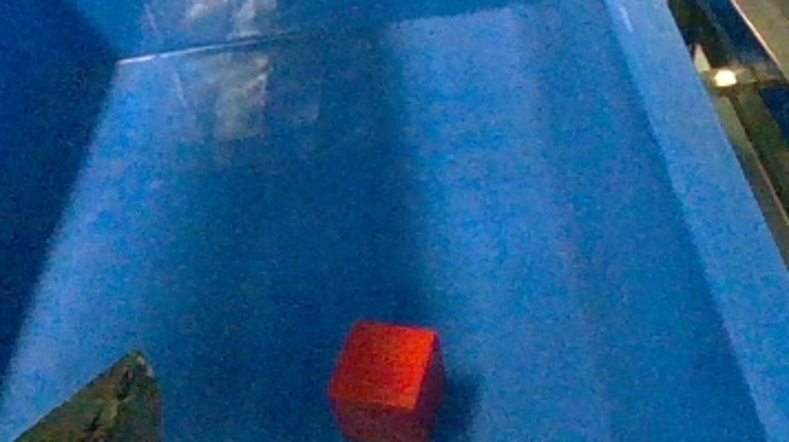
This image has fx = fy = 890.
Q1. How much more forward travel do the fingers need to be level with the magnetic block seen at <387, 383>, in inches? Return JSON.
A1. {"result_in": 7}

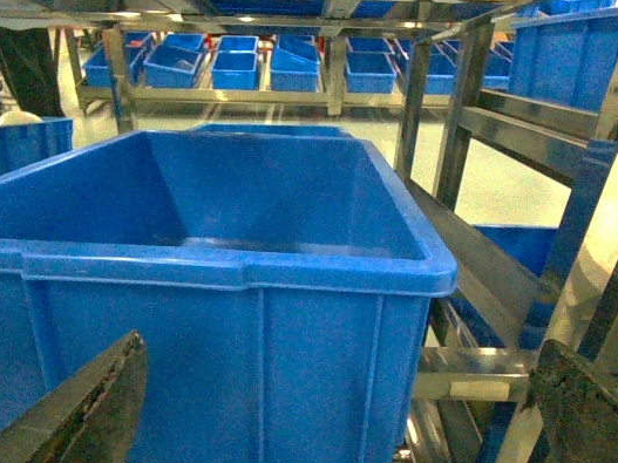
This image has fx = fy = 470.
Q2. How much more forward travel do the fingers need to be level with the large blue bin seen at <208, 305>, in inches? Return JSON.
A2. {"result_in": 5}

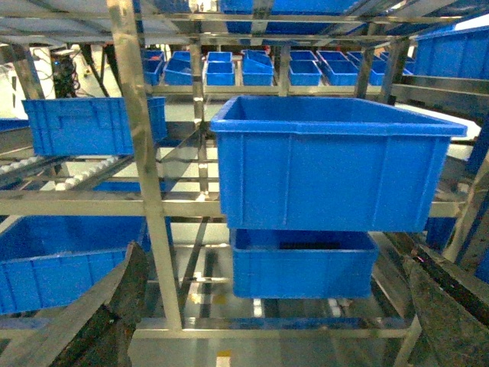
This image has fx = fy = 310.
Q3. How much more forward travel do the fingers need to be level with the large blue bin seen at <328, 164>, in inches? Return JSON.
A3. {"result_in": 13}

